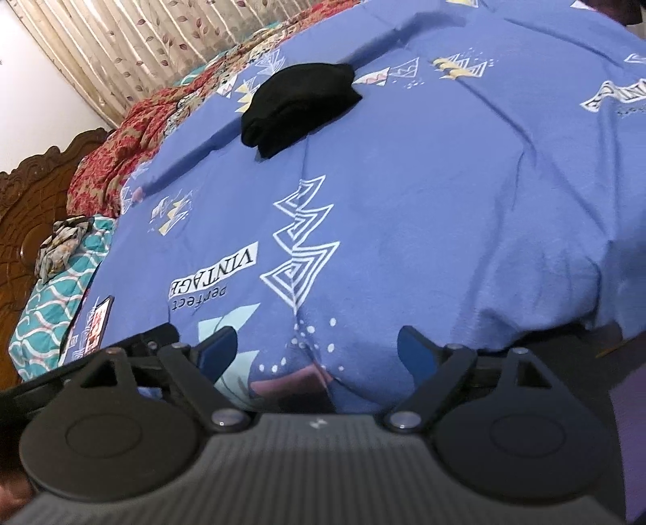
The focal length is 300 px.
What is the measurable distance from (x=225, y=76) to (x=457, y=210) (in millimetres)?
765

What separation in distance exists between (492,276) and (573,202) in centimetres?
7.2

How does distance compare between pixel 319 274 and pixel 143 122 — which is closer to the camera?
pixel 319 274

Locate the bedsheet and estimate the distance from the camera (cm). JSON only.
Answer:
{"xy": [403, 201], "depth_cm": 21.3}

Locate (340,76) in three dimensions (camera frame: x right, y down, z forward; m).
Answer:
(0.029, -0.260, 0.366)

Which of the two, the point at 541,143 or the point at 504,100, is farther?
the point at 504,100

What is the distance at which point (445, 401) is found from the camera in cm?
6.2

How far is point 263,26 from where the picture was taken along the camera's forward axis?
3.248ft

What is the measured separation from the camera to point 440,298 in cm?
15.5

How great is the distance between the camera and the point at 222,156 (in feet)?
1.83

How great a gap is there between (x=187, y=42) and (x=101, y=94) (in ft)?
1.84

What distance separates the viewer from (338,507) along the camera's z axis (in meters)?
0.03

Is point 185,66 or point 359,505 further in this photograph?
point 185,66

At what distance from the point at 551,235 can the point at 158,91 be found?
145.2cm

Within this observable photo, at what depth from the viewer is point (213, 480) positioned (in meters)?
0.04

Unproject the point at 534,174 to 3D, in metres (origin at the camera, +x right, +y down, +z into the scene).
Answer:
(0.141, -0.057, 0.153)

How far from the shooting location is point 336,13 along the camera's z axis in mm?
584

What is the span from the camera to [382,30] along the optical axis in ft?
1.41
